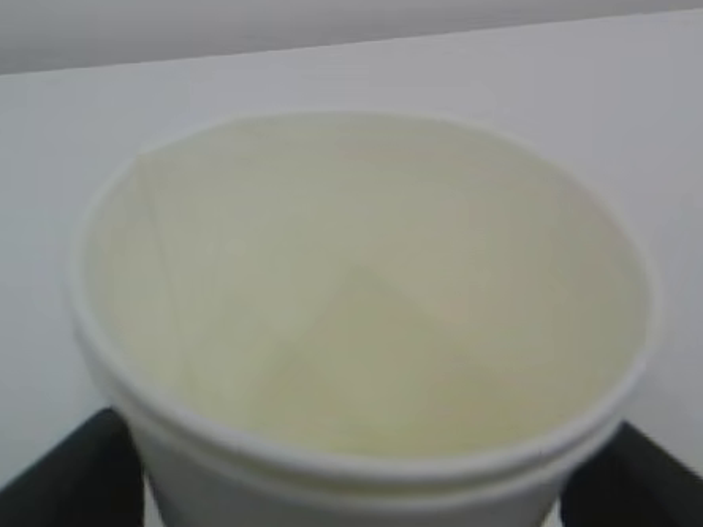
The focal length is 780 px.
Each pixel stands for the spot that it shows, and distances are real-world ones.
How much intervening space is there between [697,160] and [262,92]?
0.16 metres

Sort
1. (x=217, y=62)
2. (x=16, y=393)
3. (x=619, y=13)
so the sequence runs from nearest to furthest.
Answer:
(x=16, y=393)
(x=217, y=62)
(x=619, y=13)

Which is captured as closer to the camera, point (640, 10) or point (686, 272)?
point (686, 272)

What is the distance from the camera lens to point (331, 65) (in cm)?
33.2

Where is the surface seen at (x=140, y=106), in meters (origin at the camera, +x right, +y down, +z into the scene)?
(-0.081, -0.060, 0.297)

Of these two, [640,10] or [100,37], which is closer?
[100,37]

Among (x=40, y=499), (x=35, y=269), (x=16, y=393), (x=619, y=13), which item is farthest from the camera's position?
(x=619, y=13)

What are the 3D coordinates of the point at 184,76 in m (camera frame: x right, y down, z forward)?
(-0.069, -0.077, 0.319)

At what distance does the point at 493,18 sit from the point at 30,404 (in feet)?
1.00

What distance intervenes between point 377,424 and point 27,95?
23.0 centimetres

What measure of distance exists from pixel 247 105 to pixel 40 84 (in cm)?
8.4

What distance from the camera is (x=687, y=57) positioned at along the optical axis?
1.148ft

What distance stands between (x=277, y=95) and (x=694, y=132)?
0.523 feet

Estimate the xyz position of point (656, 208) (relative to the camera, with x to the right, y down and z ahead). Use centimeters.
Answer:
(9.9, -1.8, 25.5)

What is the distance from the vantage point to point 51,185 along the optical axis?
0.25m

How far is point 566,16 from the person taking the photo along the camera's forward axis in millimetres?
409

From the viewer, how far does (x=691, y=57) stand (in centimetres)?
35.0

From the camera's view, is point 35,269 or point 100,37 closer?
point 35,269

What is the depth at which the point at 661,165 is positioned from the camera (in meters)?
0.28

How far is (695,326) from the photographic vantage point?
0.691 ft

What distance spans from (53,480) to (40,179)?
18.9 cm

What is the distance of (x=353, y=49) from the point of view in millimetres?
345

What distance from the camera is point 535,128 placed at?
29.4 cm
